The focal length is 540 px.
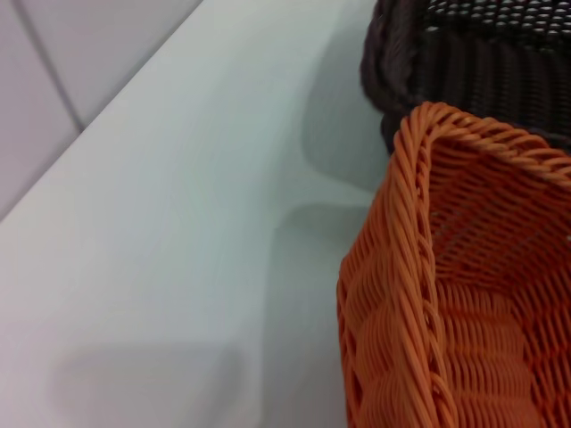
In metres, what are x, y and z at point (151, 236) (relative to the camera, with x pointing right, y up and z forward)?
(-0.090, -0.014, 0.381)

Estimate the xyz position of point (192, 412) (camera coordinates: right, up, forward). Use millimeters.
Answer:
(-50, -113, 315)

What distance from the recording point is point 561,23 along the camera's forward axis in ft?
1.682

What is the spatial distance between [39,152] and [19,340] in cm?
13.5

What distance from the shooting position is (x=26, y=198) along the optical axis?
38.7cm

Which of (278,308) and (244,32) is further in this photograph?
(244,32)

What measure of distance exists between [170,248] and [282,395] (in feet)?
0.412

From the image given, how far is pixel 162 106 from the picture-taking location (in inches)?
17.81

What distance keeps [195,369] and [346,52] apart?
0.336 metres

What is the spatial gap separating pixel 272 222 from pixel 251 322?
8.0 centimetres

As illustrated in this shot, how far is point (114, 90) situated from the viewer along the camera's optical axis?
1.469 feet

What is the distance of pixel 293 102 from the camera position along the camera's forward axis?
475mm

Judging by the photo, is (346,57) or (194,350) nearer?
(194,350)

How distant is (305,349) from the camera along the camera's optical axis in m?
0.340

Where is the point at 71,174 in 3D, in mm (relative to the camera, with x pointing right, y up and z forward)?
(-153, 31, 403)

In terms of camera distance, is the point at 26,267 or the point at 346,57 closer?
the point at 26,267

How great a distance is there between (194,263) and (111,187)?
0.090 meters

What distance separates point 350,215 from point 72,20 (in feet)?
0.780

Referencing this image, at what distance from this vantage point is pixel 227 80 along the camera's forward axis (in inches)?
18.82

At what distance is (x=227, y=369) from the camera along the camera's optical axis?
1.081ft

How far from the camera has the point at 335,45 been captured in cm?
52.7
